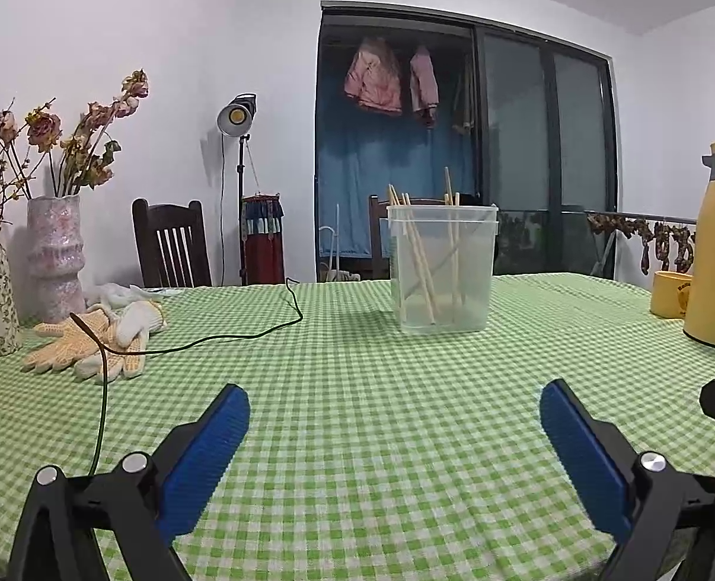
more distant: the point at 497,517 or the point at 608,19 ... point at 608,19
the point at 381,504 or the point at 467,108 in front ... point at 381,504
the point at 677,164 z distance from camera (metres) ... 1.8
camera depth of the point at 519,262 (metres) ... 2.5
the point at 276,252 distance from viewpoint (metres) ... 1.9
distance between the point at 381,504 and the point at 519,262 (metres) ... 2.6
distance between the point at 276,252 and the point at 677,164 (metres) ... 2.9
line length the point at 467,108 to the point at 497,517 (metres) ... 2.9
